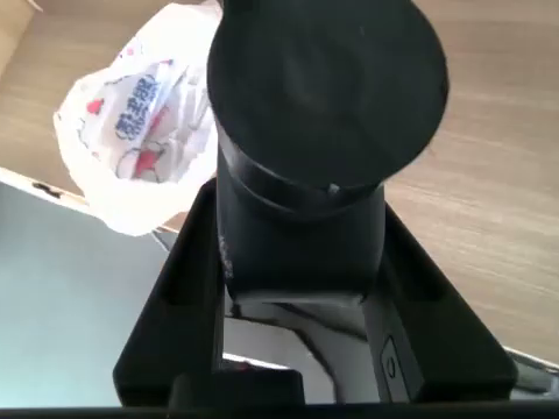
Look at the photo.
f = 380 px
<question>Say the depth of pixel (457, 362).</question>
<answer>The camera is 2.8 inches from pixel (457, 362).</answer>
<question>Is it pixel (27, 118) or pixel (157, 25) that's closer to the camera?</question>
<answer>That's pixel (157, 25).</answer>
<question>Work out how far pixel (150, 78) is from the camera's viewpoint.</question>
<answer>It's about 22.5 inches away.</answer>
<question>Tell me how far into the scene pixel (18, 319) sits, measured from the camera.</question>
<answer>Looks like 56.7 inches.</answer>
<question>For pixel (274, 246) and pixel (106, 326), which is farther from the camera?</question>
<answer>Pixel (106, 326) is farther.</answer>
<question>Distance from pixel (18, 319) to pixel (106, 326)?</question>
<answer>Just about 18.1 inches.</answer>
